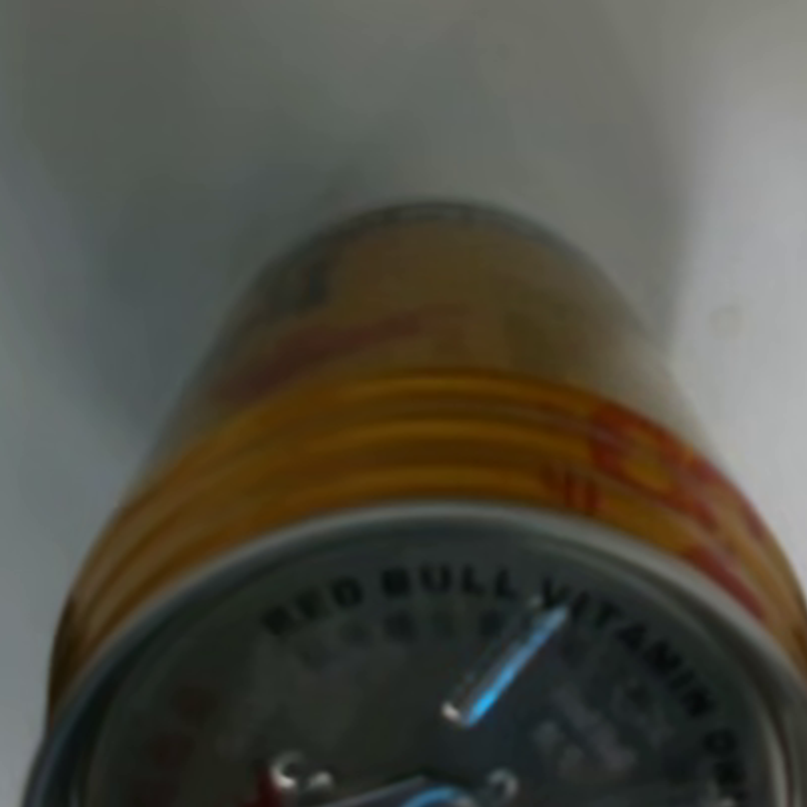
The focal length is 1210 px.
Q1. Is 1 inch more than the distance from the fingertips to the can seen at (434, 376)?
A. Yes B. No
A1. B.

